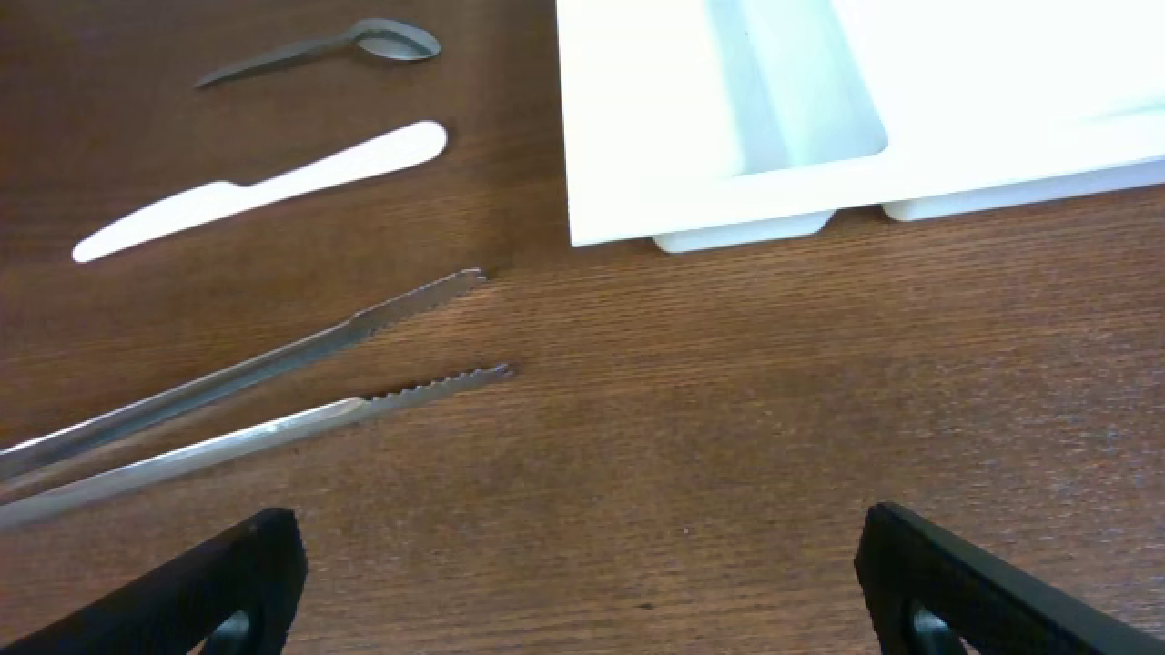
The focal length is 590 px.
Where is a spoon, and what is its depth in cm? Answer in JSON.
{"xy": [397, 42], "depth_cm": 28.8}
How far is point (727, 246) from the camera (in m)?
0.209
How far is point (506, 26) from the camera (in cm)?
28.7
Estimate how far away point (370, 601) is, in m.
0.174
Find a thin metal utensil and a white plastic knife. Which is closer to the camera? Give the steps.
Thin metal utensil: at (350, 410), depth ≈ 20.3 cm
White plastic knife: at (403, 148), depth ≈ 25.6 cm
Compare the depths: 20.3 < 25.6
Closer to the camera: thin metal utensil
